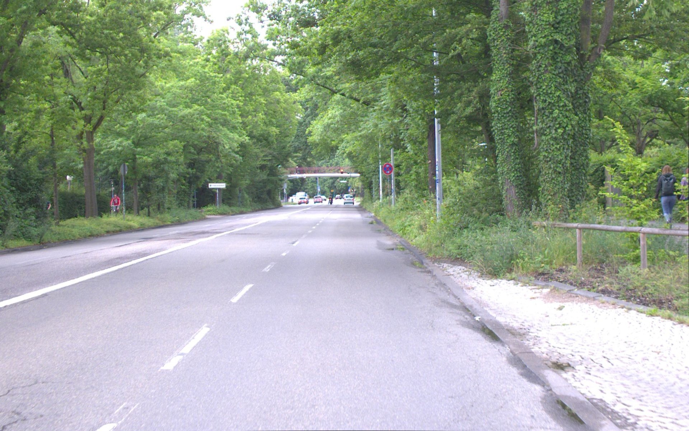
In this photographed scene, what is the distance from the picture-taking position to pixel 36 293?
1769cm

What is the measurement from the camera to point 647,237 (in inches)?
677

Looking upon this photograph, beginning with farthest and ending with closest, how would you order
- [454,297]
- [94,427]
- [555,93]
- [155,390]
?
[555,93]
[454,297]
[155,390]
[94,427]

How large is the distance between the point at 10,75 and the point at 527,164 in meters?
24.8

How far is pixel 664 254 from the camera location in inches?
677

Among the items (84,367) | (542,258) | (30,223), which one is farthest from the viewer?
(30,223)

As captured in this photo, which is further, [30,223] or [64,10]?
[64,10]

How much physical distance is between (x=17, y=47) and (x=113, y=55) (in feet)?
20.2

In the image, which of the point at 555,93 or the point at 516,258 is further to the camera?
the point at 555,93

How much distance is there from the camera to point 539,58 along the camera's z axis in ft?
81.2

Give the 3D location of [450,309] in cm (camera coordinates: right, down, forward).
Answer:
(133, 120, 1508)

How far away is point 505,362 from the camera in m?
10.5

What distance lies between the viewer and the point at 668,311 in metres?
13.1

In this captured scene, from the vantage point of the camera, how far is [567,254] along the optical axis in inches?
756

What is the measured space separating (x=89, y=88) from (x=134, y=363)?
1803 inches

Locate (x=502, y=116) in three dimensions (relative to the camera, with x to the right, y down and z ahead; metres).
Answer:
(3.24, -1.89, 24.76)

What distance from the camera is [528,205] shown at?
2277 centimetres

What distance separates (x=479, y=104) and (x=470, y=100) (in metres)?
0.31

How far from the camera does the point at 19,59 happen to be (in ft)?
139

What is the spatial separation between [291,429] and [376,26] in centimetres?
1827

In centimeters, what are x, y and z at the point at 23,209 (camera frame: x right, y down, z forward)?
(-1074, -6, 4142)

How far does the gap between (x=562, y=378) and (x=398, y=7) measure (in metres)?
15.5

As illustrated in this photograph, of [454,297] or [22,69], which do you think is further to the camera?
[22,69]
